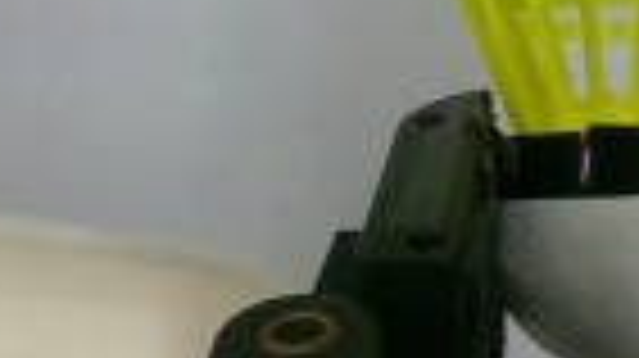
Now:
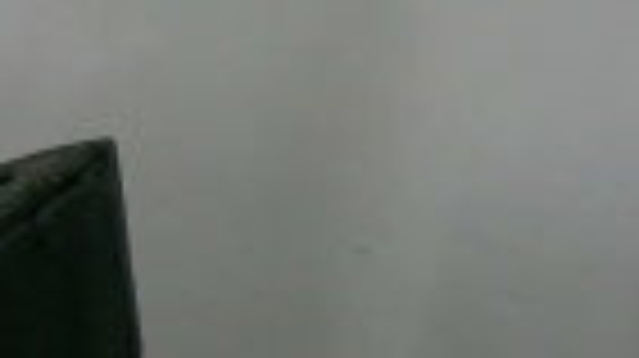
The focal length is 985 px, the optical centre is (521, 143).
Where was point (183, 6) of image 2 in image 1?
hidden
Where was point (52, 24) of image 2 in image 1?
hidden
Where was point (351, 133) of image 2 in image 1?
out of view
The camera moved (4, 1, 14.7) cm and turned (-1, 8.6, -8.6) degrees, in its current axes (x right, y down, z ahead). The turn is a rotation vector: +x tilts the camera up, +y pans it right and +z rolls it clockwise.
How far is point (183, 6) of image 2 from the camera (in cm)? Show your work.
In image 1: hidden, so can't triangulate
Depth ≈ 16.2 cm
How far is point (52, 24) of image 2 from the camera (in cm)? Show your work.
In image 1: hidden, so can't triangulate
Depth ≈ 16.0 cm
